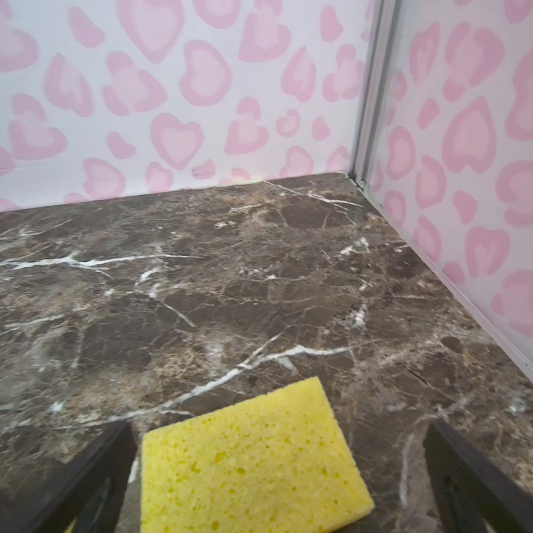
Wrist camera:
How far is the yellow sponge @ [248, 469] beyond where the jaws currently end, along the gripper axis? Use a full sentence. Depth-wise, along the approach, the yellow sponge @ [248, 469] lies in front of the fingers by 1.9 inches.
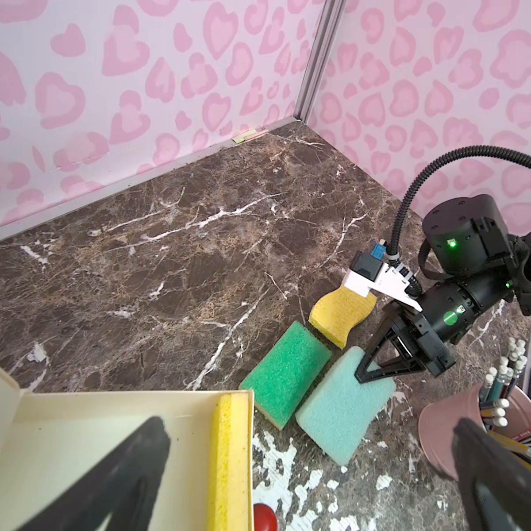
How far is the yellow sponge @ [340, 310] beyond where the jaws currently end, along the gripper axis? Use a full sentence. Depth-wise, along the approach, the yellow sponge @ [340, 310] lies in front of the fingers by 12.0 inches.
